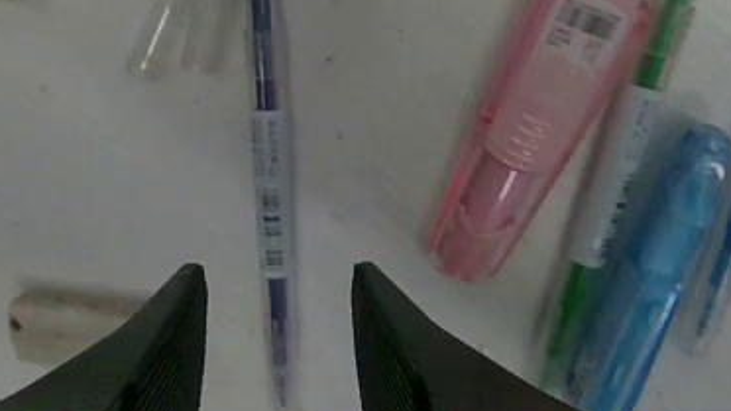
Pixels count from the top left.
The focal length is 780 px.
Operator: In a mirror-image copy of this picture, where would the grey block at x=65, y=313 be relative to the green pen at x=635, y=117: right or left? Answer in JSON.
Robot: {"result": "right"}
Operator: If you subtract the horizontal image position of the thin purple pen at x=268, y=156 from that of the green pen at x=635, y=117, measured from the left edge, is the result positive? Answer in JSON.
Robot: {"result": "yes"}
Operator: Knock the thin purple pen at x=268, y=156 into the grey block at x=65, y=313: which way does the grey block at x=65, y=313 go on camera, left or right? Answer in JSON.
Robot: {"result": "left"}
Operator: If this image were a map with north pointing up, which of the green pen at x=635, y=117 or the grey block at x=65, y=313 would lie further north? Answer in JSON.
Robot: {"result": "the green pen"}
